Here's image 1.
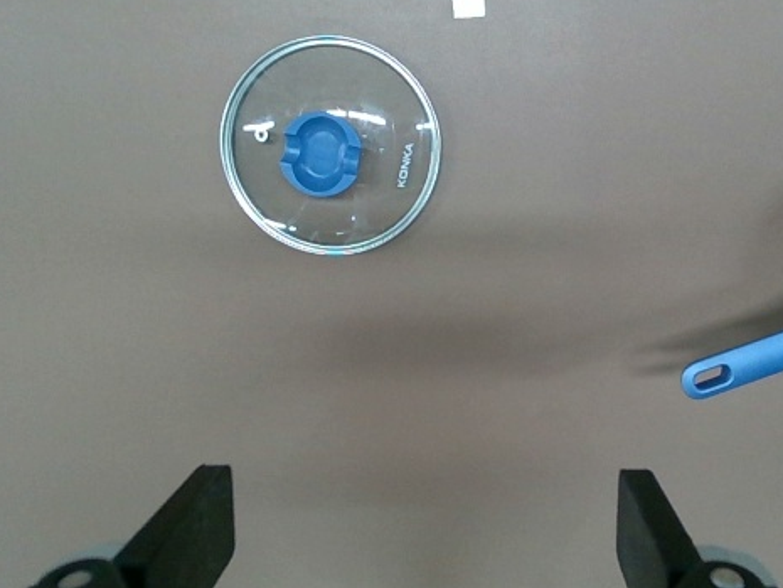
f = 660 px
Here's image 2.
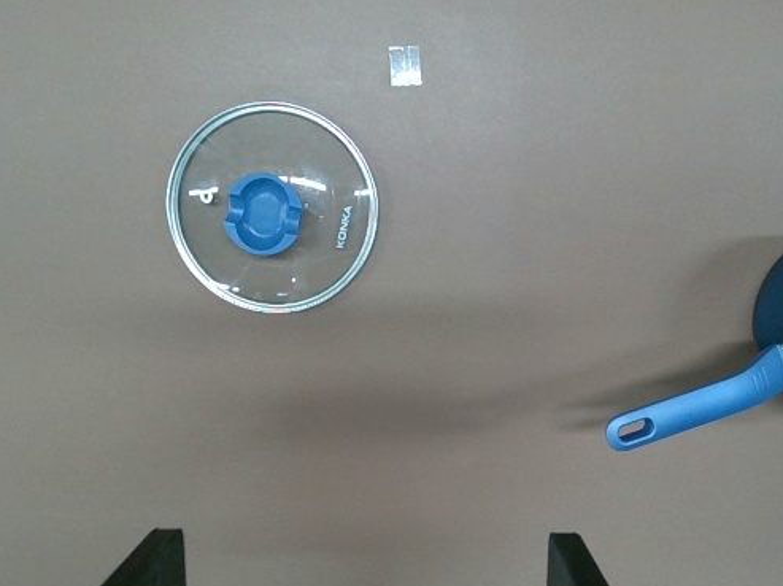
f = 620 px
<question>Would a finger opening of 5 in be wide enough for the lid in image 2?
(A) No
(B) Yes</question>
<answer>A</answer>
